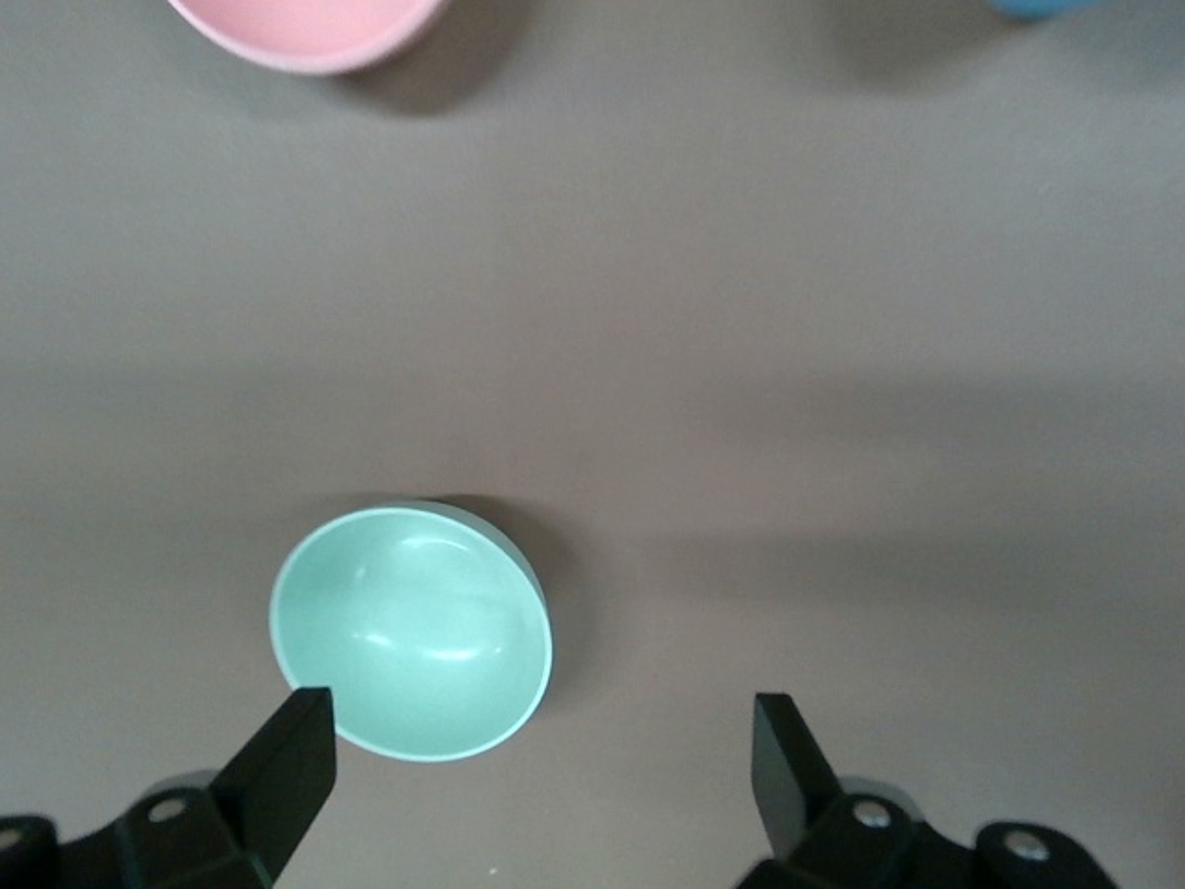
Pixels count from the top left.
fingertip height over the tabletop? 204 mm
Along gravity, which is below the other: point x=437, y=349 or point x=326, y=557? Point x=437, y=349
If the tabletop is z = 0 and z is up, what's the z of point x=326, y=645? 33 mm
